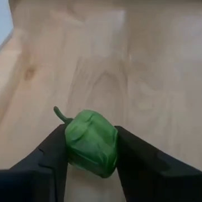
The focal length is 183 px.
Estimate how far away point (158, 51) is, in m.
0.18
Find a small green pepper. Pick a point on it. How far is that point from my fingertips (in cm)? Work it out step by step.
Where the fingertips would meet: at (94, 133), depth ≈ 10.9 cm
Small green pepper: at (90, 142), depth ≈ 8.7 cm
Ahead = object depth − fingertip depth = 8.7 − 10.9 = -2.2 cm
Right of the fingertips ≈ -0.4 cm
Down from the fingertips ≈ 0.1 cm
Distance = √(ahead² + right² + down²) = √((-2.2)² + (-0.4)² + 0.1²) = 2.2 cm
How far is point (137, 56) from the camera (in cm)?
17.4
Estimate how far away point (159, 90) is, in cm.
14.9
